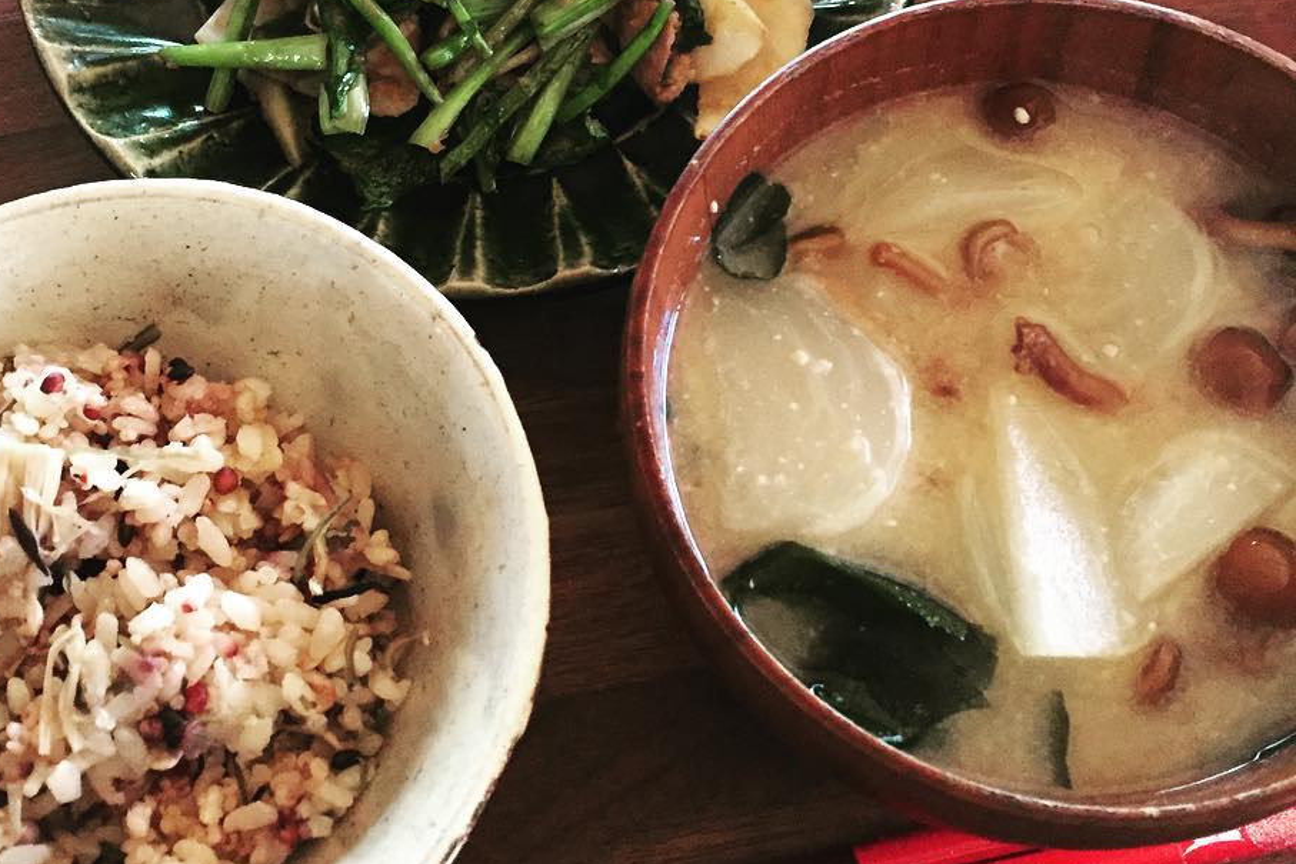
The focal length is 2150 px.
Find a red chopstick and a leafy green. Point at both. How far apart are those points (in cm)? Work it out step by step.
Red chopstick: pixel (925, 854), depth ≈ 37.9 cm
Leafy green: pixel (865, 640), depth ≈ 35.7 cm
Gap across the image ≈ 4.4 cm
Depth gap = 37.9 − 35.7 = 2.2 cm
Distance = √(gap across the image² + depth gap²) = √(4.4² + 2.2²) = 4.9 cm
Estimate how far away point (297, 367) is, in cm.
38.1
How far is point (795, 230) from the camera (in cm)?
38.2
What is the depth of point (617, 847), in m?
0.387
